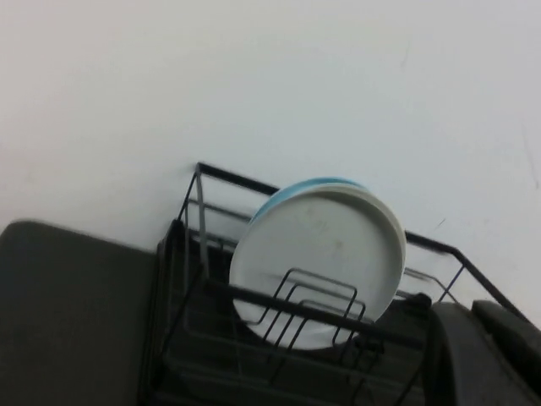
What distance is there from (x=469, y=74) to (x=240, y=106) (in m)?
0.303

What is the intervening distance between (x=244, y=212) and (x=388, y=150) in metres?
0.215

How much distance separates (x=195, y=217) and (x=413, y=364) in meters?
0.351

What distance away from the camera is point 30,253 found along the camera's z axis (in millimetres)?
602

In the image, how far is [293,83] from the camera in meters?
0.647

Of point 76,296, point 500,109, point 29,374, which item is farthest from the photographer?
point 500,109

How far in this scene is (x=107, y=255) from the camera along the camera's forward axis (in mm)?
662

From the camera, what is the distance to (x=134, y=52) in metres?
0.608

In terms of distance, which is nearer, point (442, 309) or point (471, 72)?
point (442, 309)

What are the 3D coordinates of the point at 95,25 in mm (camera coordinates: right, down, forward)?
(-198, -212, 592)

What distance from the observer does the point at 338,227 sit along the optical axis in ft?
1.940

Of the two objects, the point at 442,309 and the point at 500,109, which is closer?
the point at 442,309

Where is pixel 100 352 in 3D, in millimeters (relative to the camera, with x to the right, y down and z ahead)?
(-162, 138, 497)

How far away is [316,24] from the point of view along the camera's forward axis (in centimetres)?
62.2

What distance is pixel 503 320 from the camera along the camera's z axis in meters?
0.100

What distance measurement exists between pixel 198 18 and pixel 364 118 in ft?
0.808

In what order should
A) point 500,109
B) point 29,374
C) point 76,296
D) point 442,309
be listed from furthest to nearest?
1. point 500,109
2. point 76,296
3. point 29,374
4. point 442,309

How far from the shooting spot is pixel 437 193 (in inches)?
28.99

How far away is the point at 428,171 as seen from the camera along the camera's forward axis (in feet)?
2.365

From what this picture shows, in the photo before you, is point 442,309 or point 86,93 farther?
point 86,93

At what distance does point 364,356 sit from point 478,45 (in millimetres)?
423

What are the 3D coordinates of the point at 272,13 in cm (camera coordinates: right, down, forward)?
(0.6, -23.3, 61.1)

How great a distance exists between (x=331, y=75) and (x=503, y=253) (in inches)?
15.40
